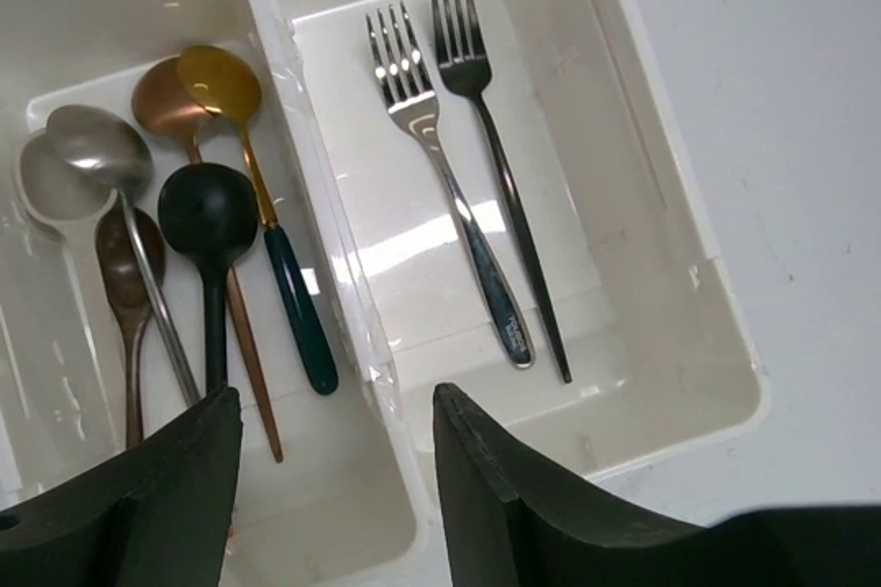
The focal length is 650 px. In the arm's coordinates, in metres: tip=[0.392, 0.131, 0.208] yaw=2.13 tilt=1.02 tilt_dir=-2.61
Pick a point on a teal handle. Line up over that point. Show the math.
Teal handle: at (307, 327)
Spot straight below the gripper: (338, 405)
Error right in the image ~ -0.014 m
Error up in the image ~ 0.037 m
Image right, in the arm's axes = (cos(yaw), sin(yaw)) = (cos(2.13), sin(2.13)) = (-0.531, 0.848)
Image up, in the arm's axes = (-sin(yaw), cos(yaw)) = (-0.848, -0.531)
Move = error right * image right + error up * image up = -0.014 * (-0.531, 0.848) + 0.037 * (-0.848, -0.531) = (-0.024, -0.032) m
Goal = tip + move = (0.392, 0.131) + (-0.024, -0.032) = (0.368, 0.099) m
Distance to move = sqrt((-0.024)**2 + (-0.032)**2) = 0.040 m
Already lined up (within 0.02 m)? 0.040 >= 0.02, so no
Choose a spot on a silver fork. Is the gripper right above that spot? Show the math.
Silver fork: at (412, 105)
Spot straight below the gripper: (338, 405)
Error right in the image ~ 0.038 m
Error up in the image ~ 0.152 m
Image right, in the arm's axes = (cos(yaw), sin(yaw)) = (cos(2.13), sin(2.13)) = (-0.531, 0.848)
Image up, in the arm's axes = (-sin(yaw), cos(yaw)) = (-0.848, -0.531)
Move = error right * image right + error up * image up = 0.038 * (-0.531, 0.848) + 0.152 * (-0.848, -0.531) = (-0.149, -0.048) m
Goal = tip + move = (0.392, 0.131) + (-0.149, -0.048) = (0.243, 0.083) m
Distance to move = sqrt((-0.149)**2 + (-0.048)**2) = 0.157 m
Lined up (within 0.02 m)? 0.157 >= 0.02, so no
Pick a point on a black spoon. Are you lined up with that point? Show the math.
Black spoon: at (209, 204)
Spot straight below the gripper: (338, 405)
Error right in the image ~ -0.057 m
Error up in the image ~ 0.090 m
Image right, in the arm's axes = (cos(yaw), sin(yaw)) = (cos(2.13), sin(2.13)) = (-0.531, 0.848)
Image up, in the arm's axes = (-sin(yaw), cos(yaw)) = (-0.848, -0.531)
Move = error right * image right + error up * image up = -0.057 * (-0.531, 0.848) + 0.090 * (-0.848, -0.531) = (-0.046, -0.096) m
Goal = tip + move = (0.392, 0.131) + (-0.046, -0.096) = (0.346, 0.035) m
Distance to move = sqrt((-0.046)**2 + (-0.096)**2) = 0.106 m
Lined up (within 0.02 m)? 0.106 >= 0.02, so no
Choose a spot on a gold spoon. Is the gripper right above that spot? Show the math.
Gold spoon: at (161, 105)
Spot straight below the gripper: (338, 405)
Error right in the image ~ -0.085 m
Error up in the image ~ 0.144 m
Image right, in the arm's axes = (cos(yaw), sin(yaw)) = (cos(2.13), sin(2.13)) = (-0.531, 0.848)
Image up, in the arm's axes = (-sin(yaw), cos(yaw)) = (-0.848, -0.531)
Move = error right * image right + error up * image up = -0.085 * (-0.531, 0.848) + 0.144 * (-0.848, -0.531) = (-0.077, -0.149) m
Goal = tip + move = (0.392, 0.131) + (-0.077, -0.149) = (0.315, -0.018) m
Distance to move = sqrt((-0.077)**2 + (-0.149)**2) = 0.168 m
Lined up (within 0.02 m)? 0.168 >= 0.02, so no
